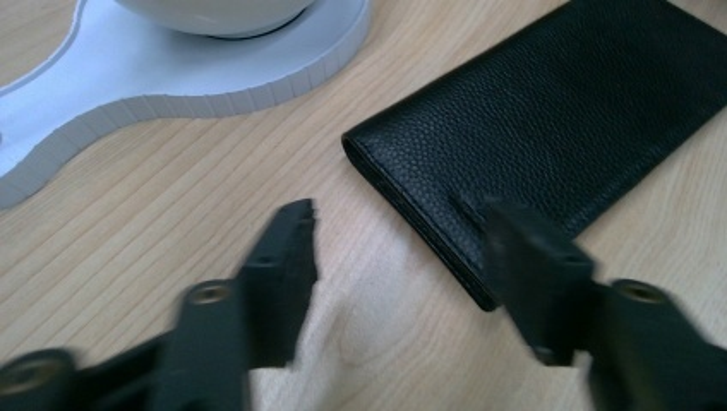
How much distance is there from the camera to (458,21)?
218 mm

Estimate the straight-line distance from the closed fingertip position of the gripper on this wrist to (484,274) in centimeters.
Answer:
2.9

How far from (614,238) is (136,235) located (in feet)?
0.653

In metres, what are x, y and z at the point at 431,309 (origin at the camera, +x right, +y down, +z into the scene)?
(0.026, 0.039, 0.139)

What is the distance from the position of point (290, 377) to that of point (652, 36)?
233 millimetres

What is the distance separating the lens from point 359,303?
141 mm

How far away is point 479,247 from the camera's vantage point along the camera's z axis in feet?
0.441

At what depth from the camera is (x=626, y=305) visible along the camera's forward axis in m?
0.064

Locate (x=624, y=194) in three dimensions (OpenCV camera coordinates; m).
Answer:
(0.108, -0.004, 0.150)

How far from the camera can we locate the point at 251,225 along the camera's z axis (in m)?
0.157

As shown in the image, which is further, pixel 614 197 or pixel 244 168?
pixel 244 168

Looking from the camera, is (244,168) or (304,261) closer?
(304,261)

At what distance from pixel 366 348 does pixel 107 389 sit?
3.39 inches

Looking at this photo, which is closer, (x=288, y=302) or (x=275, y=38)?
(x=288, y=302)

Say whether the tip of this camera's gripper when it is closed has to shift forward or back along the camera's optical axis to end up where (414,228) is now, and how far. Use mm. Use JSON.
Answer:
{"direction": "forward", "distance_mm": 39}

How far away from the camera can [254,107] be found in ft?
0.607

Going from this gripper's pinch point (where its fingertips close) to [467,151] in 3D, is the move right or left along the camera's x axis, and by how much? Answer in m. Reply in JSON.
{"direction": "right", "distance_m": 0.033}

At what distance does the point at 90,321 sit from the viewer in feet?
0.457

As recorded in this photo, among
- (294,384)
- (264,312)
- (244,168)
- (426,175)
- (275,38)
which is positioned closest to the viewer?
(264,312)

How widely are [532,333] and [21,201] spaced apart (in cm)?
20.9

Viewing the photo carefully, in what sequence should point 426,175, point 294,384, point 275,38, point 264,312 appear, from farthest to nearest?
1. point 275,38
2. point 426,175
3. point 294,384
4. point 264,312

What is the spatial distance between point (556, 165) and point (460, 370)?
9.0cm

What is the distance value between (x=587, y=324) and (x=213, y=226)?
138 millimetres

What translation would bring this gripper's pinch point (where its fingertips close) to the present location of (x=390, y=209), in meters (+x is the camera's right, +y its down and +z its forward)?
(0.001, -0.005, 0.048)

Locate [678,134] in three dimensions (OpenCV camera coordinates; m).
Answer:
(0.139, -0.031, 0.161)

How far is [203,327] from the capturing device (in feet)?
0.200

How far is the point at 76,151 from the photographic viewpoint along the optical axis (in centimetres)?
17.5
